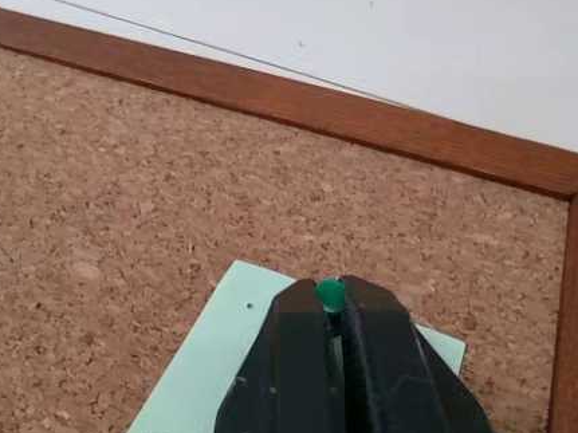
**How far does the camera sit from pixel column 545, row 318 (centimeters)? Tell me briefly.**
Estimated at 10.8 cm.

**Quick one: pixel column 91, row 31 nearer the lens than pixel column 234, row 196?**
No

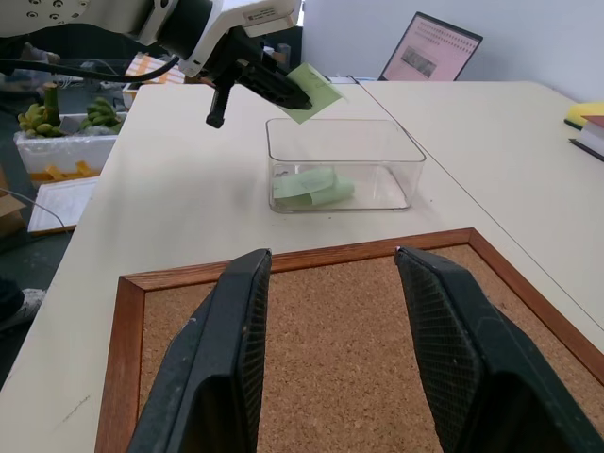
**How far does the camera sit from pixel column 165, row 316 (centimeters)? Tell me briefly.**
Estimated at 24.3 cm.

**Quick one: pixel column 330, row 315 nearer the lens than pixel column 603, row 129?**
Yes

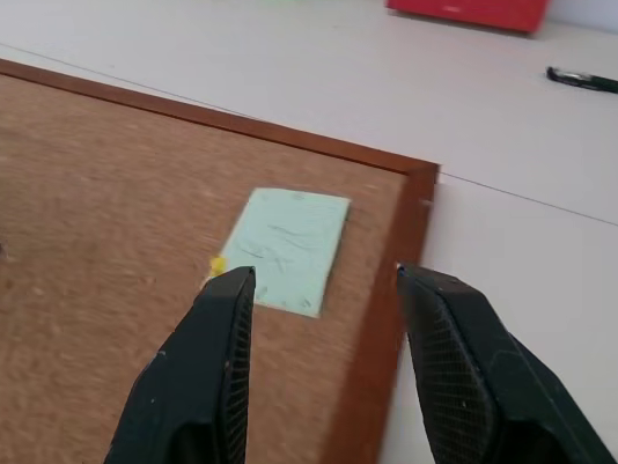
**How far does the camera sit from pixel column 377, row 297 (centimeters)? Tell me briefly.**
Estimated at 19.5 cm.

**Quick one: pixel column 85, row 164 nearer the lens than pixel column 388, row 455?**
No

